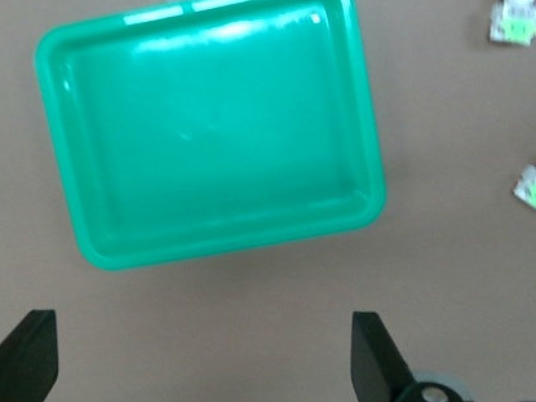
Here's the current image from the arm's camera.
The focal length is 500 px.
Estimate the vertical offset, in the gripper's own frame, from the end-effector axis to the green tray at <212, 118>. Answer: 1.8 inches up
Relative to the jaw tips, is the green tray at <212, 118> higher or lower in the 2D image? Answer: higher
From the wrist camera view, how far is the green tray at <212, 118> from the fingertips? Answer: 15.2 inches
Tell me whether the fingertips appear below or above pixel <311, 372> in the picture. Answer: above
